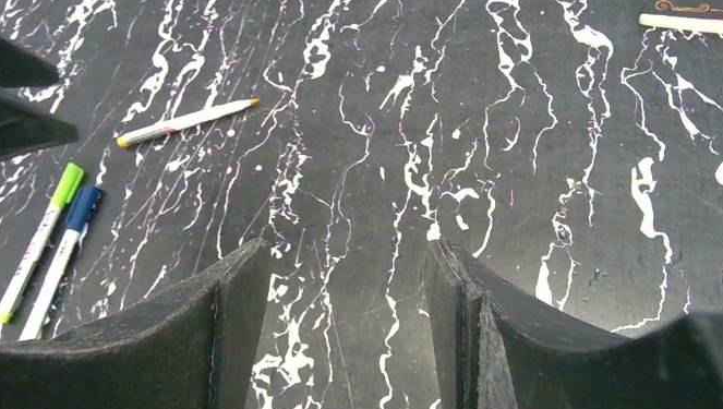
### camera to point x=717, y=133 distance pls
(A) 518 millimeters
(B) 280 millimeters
(B)

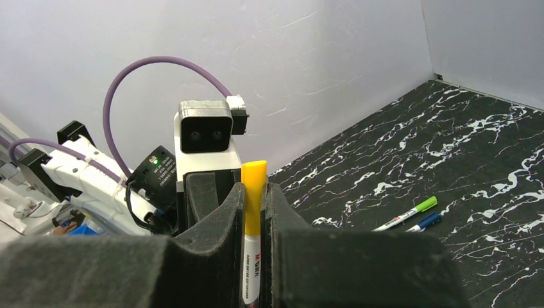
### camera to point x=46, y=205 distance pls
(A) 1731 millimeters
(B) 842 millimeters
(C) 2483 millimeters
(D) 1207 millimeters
(D)

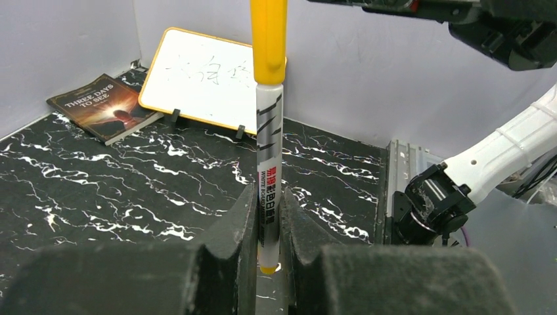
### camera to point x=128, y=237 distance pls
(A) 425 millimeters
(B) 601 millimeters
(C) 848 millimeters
(A)

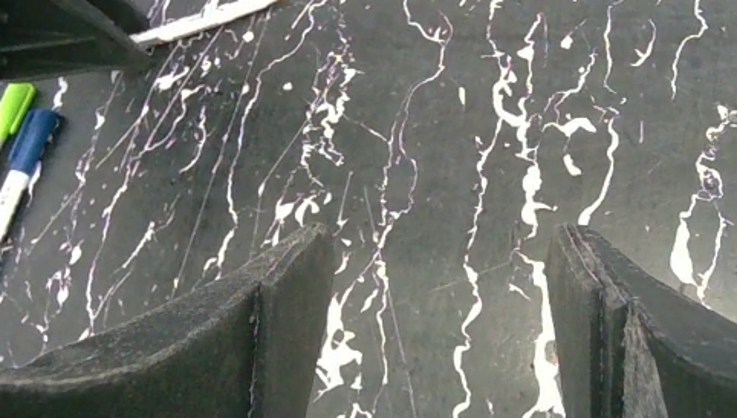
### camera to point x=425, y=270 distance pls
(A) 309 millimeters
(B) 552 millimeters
(A)

